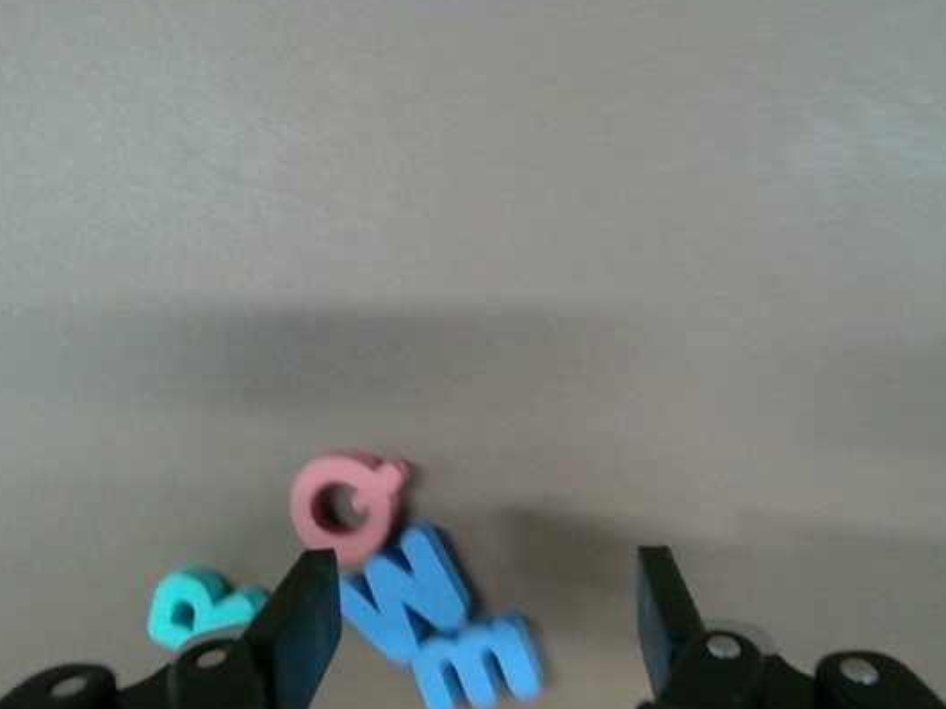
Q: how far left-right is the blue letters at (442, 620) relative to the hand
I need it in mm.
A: left: 16
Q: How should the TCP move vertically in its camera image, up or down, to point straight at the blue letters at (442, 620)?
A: down
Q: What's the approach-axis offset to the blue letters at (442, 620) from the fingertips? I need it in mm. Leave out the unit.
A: 38
